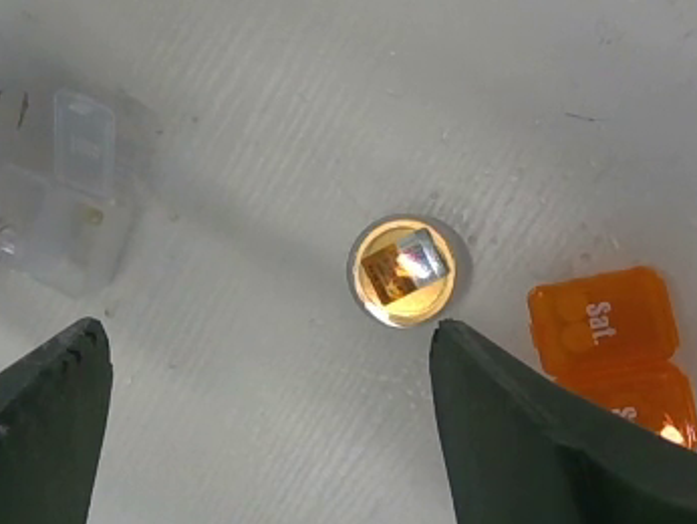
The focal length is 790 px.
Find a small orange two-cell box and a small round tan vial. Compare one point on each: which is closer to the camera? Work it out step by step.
Small orange two-cell box: at (605, 333), depth ≈ 23.4 cm
Small round tan vial: at (403, 263), depth ≈ 26.8 cm
Comparison: 23.4 < 26.8
Closer to the camera: small orange two-cell box
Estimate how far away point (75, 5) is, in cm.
33.6
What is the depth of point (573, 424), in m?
0.094
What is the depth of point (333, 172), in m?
0.291
